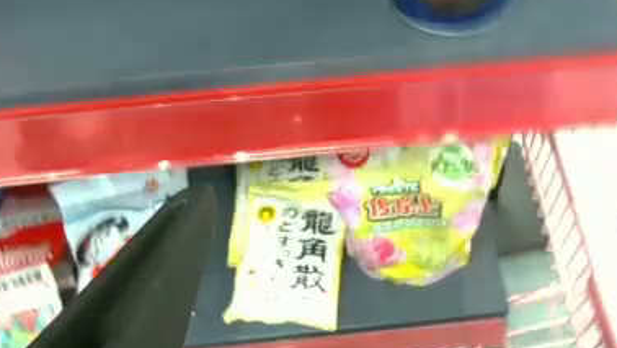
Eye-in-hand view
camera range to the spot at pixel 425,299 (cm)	63.3
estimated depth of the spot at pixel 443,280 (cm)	64.2
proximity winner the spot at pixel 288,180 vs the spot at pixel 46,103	spot at pixel 46,103
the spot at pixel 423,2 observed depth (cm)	26.6
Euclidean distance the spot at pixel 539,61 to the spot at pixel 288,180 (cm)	48.5
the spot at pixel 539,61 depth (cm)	26.5
